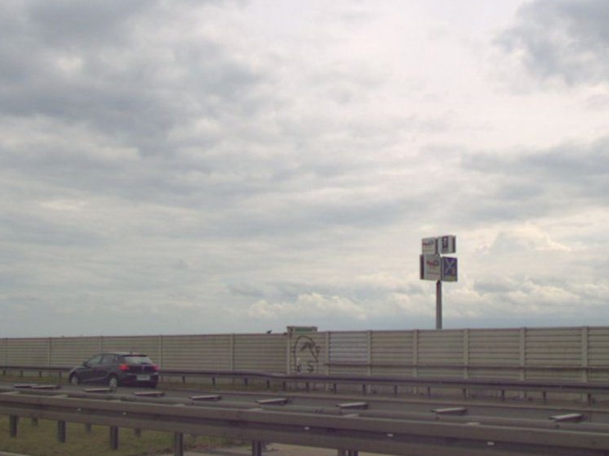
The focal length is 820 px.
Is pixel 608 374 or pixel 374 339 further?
pixel 374 339

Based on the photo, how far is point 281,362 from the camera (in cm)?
3266

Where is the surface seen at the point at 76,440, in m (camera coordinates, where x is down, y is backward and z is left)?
(2.98, -11.67, 3.28)

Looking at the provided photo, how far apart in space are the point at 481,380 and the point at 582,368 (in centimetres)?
346

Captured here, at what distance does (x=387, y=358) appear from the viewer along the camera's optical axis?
27579 millimetres

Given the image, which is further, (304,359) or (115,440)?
(304,359)

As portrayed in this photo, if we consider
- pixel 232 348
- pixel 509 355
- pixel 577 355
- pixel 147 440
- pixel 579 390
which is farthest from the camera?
pixel 232 348

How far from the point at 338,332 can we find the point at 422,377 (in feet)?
13.2

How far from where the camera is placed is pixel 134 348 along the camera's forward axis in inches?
1533

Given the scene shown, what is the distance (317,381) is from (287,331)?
3.39 meters

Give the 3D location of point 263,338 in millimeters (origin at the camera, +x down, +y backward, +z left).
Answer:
(4453, -33266, 1639)

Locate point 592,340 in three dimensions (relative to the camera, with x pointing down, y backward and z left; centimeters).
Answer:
(310, -2256, -814)

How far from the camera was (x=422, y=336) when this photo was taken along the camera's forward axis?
26650 mm

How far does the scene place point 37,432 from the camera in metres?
13.1

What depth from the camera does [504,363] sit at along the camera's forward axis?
24434 mm

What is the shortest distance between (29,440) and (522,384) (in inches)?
588

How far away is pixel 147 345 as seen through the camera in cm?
3818

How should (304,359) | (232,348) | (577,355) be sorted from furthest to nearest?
(232,348) → (304,359) → (577,355)

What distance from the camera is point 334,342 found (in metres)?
29.4

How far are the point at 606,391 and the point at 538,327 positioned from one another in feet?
10.9

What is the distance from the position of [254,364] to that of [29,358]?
18156 millimetres

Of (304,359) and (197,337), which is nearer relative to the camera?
(304,359)

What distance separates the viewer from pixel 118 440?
1165 centimetres
